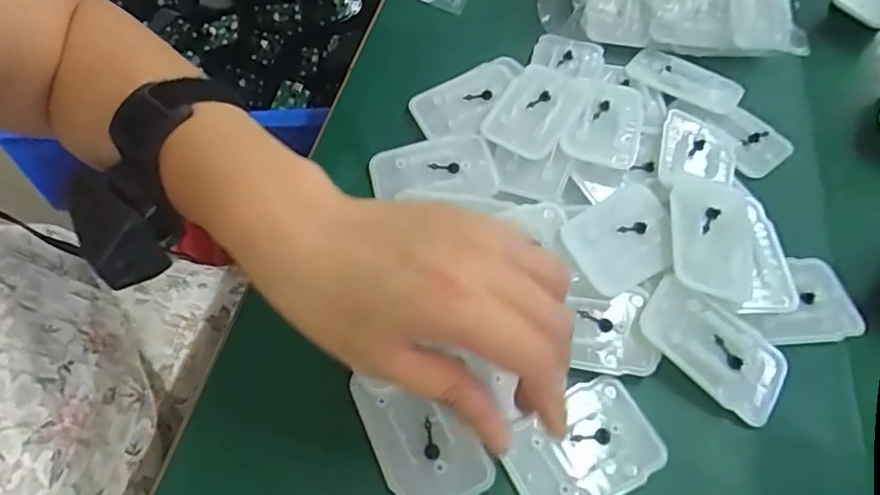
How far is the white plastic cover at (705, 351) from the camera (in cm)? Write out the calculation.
Endpoints: (650, 297), (777, 402)
Real size ≈ 7.8 cm
Size in the image = √((777 − 650)² + (402 − 297)²) = 165 px
Focal length ≈ 590 px
Depth = focal length × real size / size in the image = 590 × 7.8 / 165 = 27.9 cm
